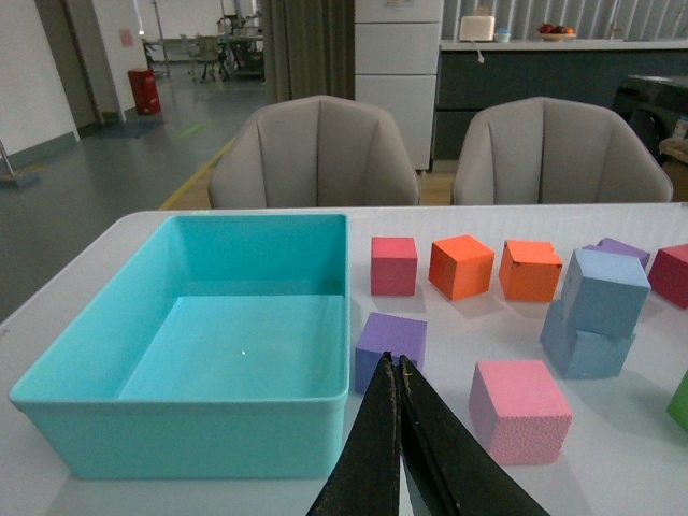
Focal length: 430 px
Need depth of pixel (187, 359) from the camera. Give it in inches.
About 18.3 inches

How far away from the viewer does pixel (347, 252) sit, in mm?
About 460 millimeters

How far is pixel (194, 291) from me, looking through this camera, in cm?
About 57.4 centimeters

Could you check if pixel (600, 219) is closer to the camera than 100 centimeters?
Yes

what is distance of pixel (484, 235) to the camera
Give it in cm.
About 73.1 centimeters

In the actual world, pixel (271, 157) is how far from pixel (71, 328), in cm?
About 72.0 centimeters

